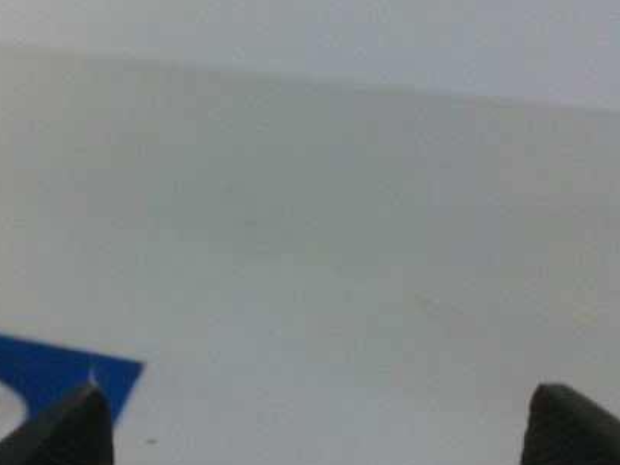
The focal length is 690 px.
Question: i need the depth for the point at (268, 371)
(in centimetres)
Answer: About 40.9 centimetres

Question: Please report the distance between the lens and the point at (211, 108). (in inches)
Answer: About 23.2 inches

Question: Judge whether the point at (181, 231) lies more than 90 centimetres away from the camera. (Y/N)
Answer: N

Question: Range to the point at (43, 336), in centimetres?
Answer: About 42.6 centimetres

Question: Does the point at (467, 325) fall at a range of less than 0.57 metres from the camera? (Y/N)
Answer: Y

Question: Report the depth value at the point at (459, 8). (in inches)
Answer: About 21.8 inches

